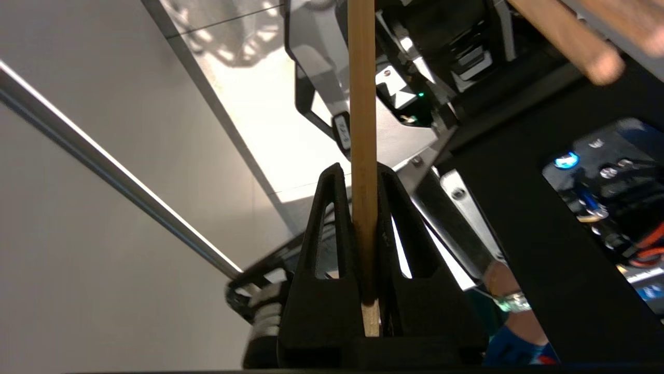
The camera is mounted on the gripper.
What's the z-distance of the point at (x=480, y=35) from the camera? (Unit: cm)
58.9

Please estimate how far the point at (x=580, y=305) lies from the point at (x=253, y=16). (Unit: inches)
32.5

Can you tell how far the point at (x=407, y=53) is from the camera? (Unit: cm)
62.5

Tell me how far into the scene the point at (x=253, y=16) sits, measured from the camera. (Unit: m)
0.780

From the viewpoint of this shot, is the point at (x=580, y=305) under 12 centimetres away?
No.

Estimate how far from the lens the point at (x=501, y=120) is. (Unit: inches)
11.0

